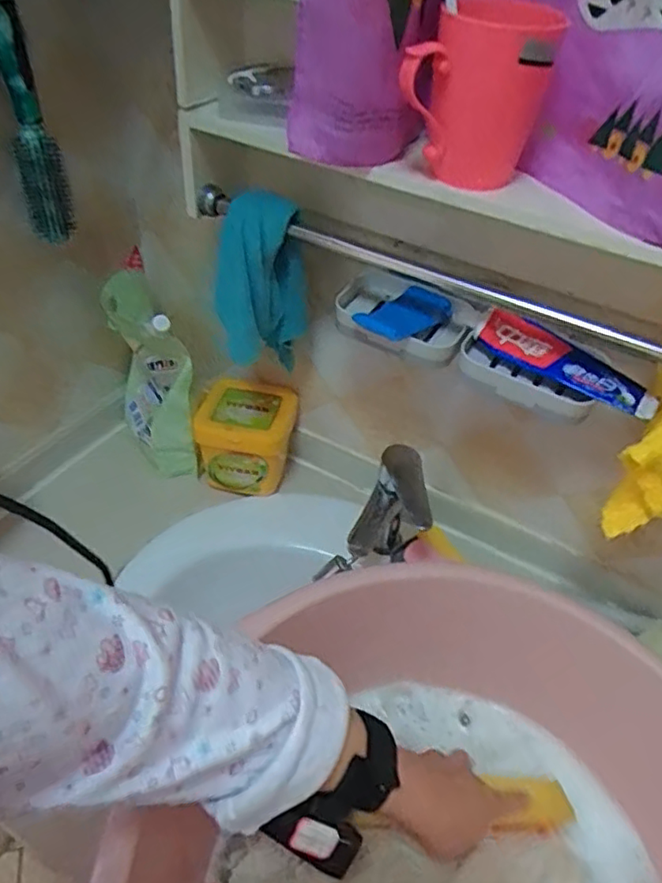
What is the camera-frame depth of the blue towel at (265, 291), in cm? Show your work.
Opposite edges: (247, 190), (247, 367)
Real size across the view ≈ 18.2 cm
Size in pixels = 367 - 190 = 177 px
Focal length ≈ 620 px
Distance = focal length × real size / size in pixels = 620 × 18.2 / 177 = 63.8 cm
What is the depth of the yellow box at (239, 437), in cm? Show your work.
Opposite edges: (245, 379), (246, 496)
Real size across the view ≈ 15.9 cm
Size in pixels = √((246 - 245)² + (496 - 379)²) = 117 px
Distance = focal length × real size / size in pixels = 620 × 15.9 / 117 = 84.3 cm
